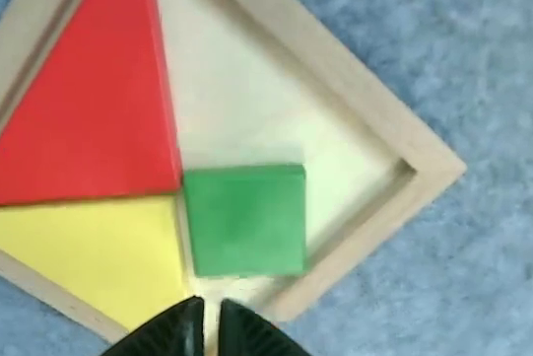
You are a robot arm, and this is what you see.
**Question:** Tell me how far into the scene the red triangle at (87, 128) sits, measured from the camera. Measure in centimeters. Roughly is fine.
**Answer:** 12cm

**Question:** For a 7.3cm opening, is the green square narrow enough?
**Answer:** yes

**Question:** Determine the distance from the red triangle at (87, 128) to the green square at (245, 220). Measure in centimeters. Roughly is fine.
**Answer:** 5cm

